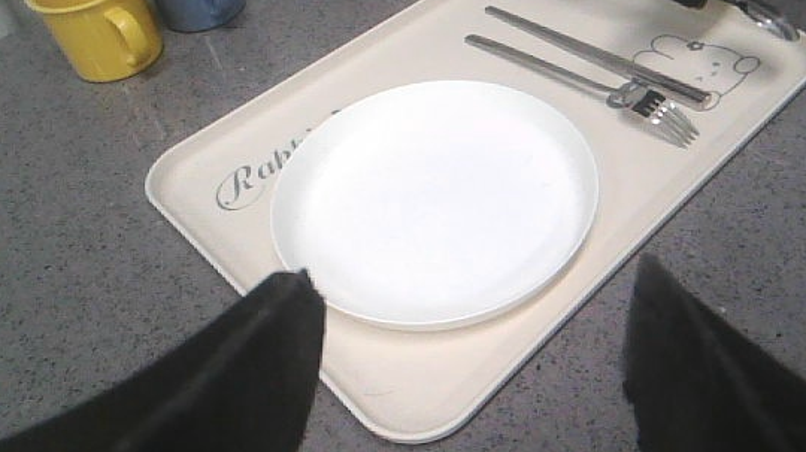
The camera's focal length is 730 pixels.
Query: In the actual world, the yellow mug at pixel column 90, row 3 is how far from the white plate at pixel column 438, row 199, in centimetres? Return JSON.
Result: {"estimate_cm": 28.0}
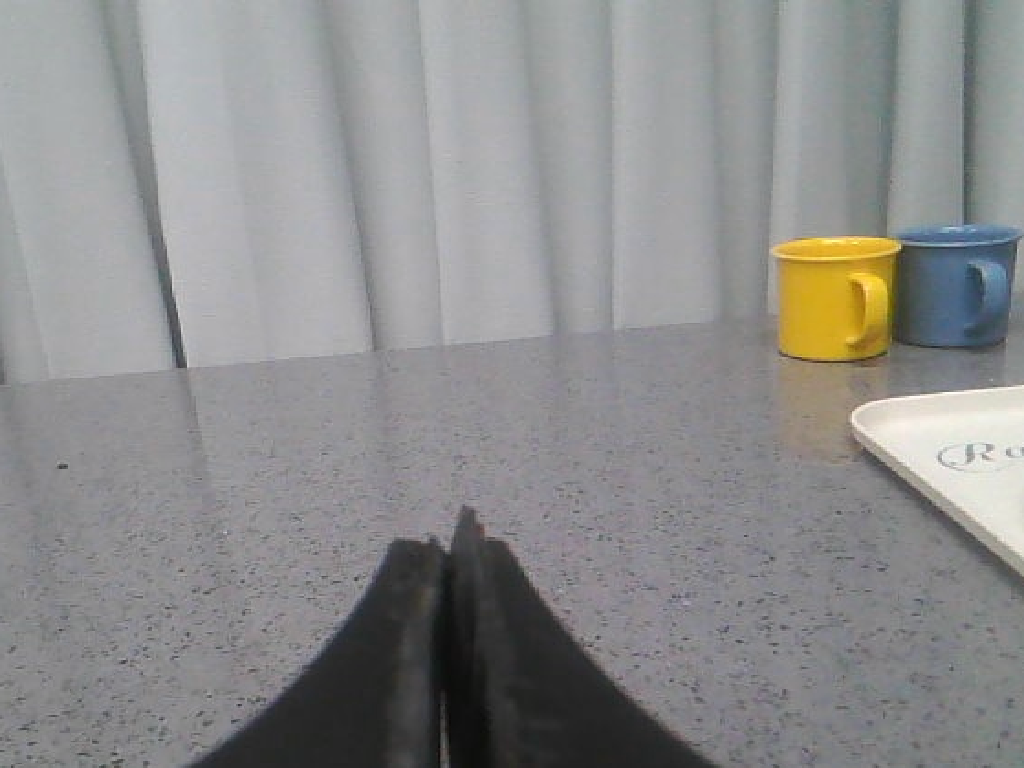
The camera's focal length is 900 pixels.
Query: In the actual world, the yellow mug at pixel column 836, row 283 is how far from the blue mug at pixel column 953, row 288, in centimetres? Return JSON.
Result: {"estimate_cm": 7.5}
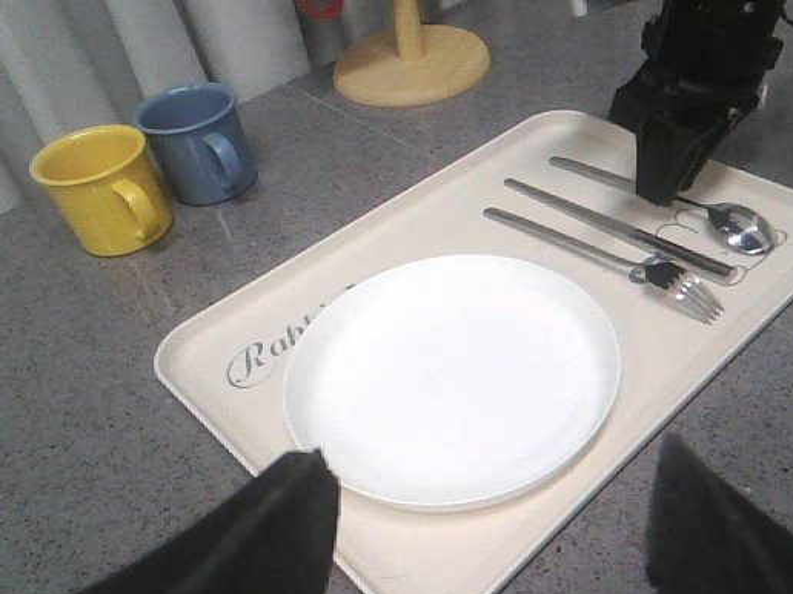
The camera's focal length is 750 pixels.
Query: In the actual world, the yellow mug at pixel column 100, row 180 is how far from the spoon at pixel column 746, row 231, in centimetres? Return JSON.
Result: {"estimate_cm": 42.5}
